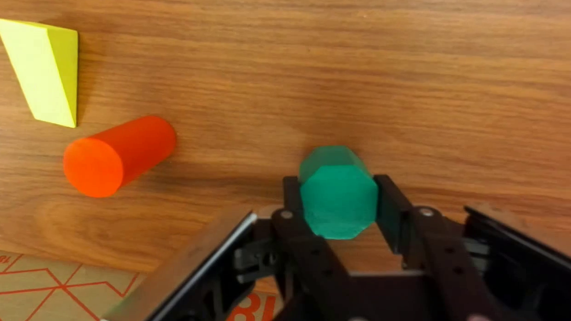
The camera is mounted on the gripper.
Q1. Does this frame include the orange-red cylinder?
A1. yes

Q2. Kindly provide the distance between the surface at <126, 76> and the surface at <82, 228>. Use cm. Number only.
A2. 12.8

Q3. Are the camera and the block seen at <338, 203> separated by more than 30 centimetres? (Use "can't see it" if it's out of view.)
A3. no

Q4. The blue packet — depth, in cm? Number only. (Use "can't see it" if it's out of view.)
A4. can't see it

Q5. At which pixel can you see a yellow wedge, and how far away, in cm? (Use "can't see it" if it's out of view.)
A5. <42, 71>, 20.2 centimetres

